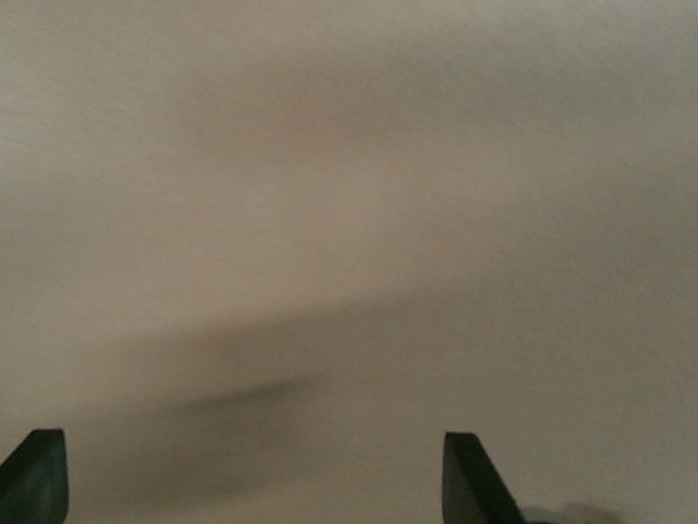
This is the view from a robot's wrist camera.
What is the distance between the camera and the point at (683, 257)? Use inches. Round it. About 9 inches
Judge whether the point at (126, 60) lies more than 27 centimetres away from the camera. No
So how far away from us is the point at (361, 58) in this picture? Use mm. About 187 millimetres
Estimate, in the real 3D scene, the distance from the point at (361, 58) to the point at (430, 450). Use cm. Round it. About 13 centimetres
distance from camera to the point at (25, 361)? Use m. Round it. About 0.19 metres
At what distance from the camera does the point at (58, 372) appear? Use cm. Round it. About 19 centimetres
